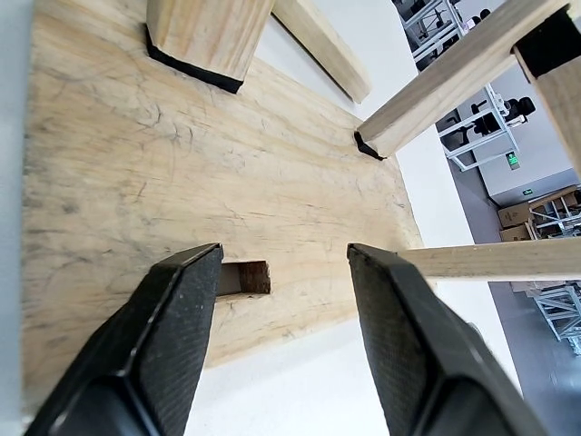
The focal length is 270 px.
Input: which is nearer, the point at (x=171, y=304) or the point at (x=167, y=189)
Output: the point at (x=171, y=304)
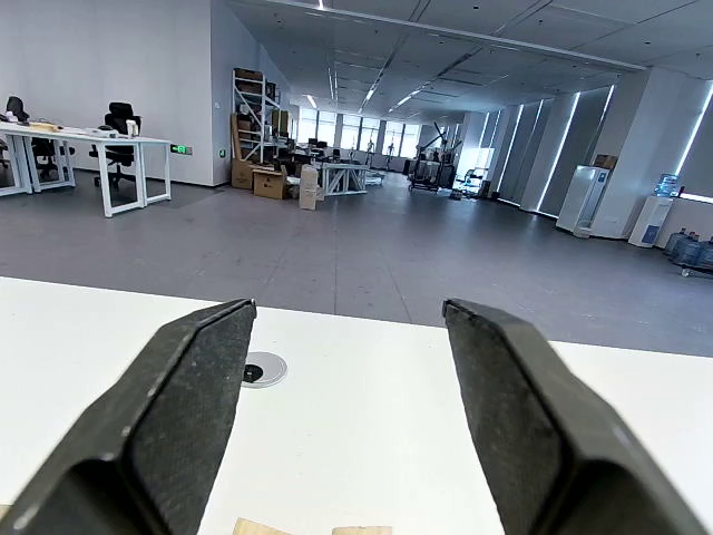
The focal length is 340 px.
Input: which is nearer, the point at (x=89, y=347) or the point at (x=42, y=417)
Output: the point at (x=42, y=417)
